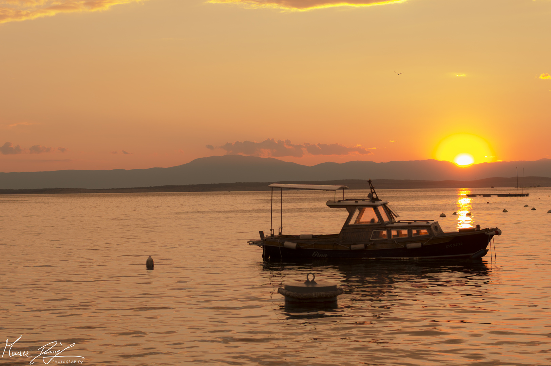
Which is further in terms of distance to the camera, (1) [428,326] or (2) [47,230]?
(2) [47,230]

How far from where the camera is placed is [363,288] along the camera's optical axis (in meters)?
25.6

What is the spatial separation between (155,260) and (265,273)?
1059 cm

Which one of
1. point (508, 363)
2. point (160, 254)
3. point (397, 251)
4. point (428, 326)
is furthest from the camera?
point (160, 254)

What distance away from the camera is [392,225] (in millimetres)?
34531

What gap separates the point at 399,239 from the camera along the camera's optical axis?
34562 mm

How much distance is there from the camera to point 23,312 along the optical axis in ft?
68.3

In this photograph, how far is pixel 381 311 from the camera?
65.7 ft

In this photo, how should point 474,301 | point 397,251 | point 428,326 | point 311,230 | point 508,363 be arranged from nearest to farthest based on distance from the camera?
point 508,363 → point 428,326 → point 474,301 → point 397,251 → point 311,230

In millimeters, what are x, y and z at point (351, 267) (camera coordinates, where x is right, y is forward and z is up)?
(4603, 32906, -5137)

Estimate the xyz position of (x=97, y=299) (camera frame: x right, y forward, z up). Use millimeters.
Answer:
(-7697, 23594, -5036)

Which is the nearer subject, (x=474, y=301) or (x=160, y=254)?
(x=474, y=301)

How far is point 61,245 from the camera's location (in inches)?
1992

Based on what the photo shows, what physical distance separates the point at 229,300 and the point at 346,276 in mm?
9026

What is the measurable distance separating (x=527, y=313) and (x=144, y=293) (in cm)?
1586

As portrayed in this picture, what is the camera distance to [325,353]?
579 inches

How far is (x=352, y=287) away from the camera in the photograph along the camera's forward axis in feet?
84.6

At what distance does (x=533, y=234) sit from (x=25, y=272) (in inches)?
1815

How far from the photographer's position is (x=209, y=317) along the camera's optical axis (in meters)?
19.6

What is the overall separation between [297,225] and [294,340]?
198 feet

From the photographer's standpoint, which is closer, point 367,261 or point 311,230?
point 367,261

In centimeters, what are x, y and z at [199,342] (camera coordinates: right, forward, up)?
(-227, 1625, -475)

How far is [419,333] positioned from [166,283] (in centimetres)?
1496
